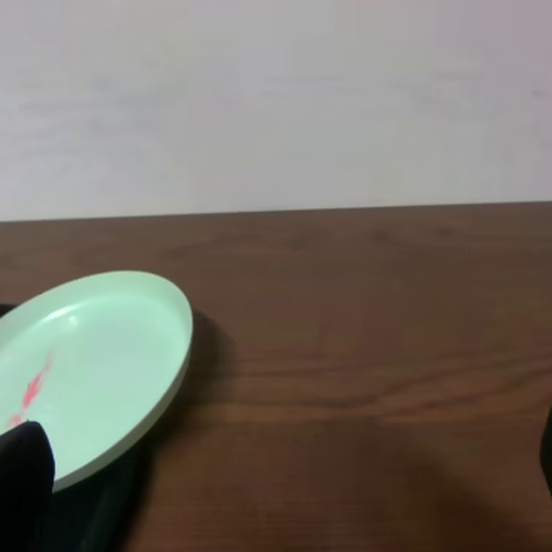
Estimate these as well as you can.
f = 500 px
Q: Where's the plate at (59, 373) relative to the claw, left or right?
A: My answer: left.
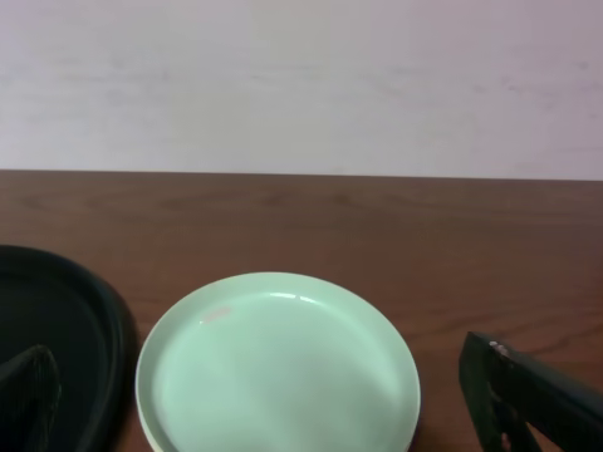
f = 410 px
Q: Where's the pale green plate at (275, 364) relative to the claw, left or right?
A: My answer: right.
